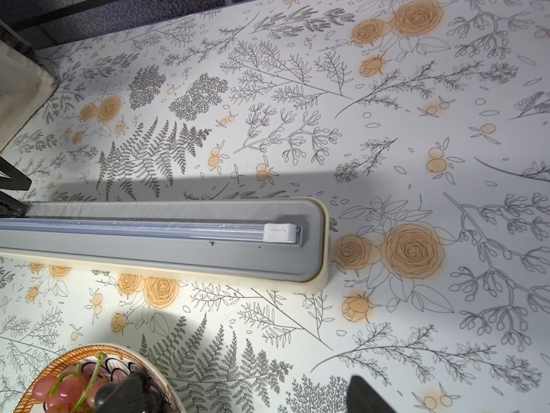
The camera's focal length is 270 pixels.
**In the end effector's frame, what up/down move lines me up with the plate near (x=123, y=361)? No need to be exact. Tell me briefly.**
You'd move 9 centimetres down.

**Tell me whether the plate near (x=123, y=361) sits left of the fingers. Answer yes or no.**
yes

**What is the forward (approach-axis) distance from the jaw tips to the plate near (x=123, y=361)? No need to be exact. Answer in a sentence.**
The axial distance from the jaws to the plate near (x=123, y=361) is 9 centimetres.

